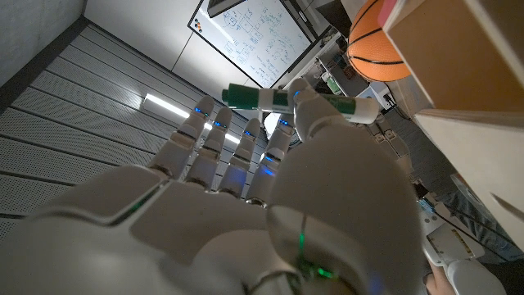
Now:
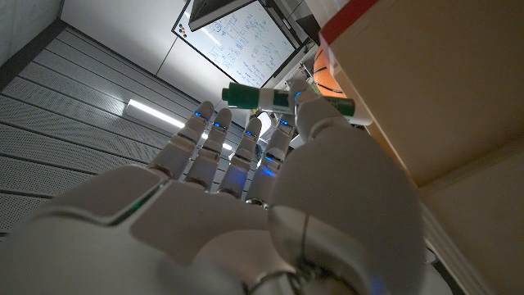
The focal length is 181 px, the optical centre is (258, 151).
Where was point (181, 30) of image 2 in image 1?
[197, 25]
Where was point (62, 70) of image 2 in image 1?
[85, 65]
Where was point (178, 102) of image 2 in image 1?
[192, 97]
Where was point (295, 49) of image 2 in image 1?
[311, 43]
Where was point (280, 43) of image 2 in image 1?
[295, 37]
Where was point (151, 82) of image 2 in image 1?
[167, 78]
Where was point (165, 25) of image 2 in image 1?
[181, 21]
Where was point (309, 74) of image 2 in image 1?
[325, 69]
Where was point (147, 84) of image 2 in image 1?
[163, 80]
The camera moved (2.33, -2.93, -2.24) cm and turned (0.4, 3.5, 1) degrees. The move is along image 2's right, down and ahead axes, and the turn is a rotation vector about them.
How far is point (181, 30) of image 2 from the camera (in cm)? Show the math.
Match in image 1: (197, 25)
Lens distortion: small, but non-square pixels can throw off triangulation
Estimated depth ≈ 180.2 cm
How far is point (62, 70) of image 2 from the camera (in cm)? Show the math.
Match in image 1: (85, 65)
Lens distortion: small, but non-square pixels can throw off triangulation
Estimated depth ≈ 148.5 cm
